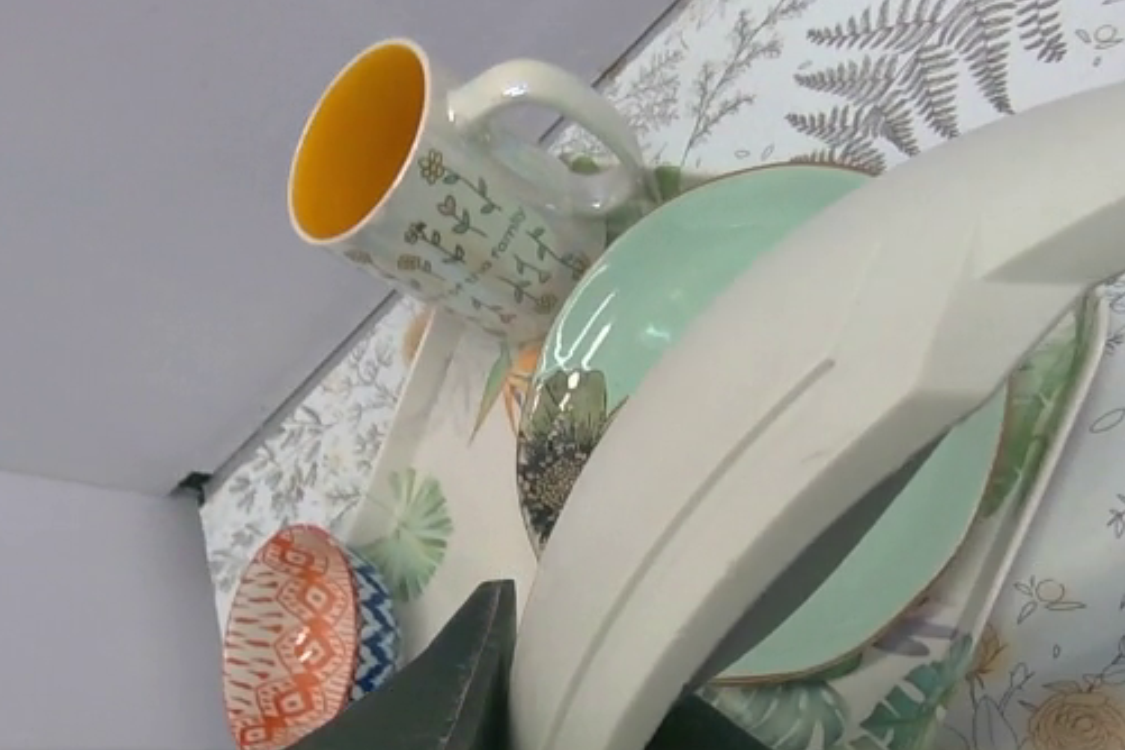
### Can I get the width of the mug located at (450, 207)? Reply in plain English.
About 13.6 cm across.

### What's the range from the camera to the leaf-print tray located at (434, 517)? Reply in plain English.
It's roughly 45.4 cm from the lens.

### At what distance from the camera does the mug located at (450, 207) appear? Reply in plain English.
About 34.0 cm.

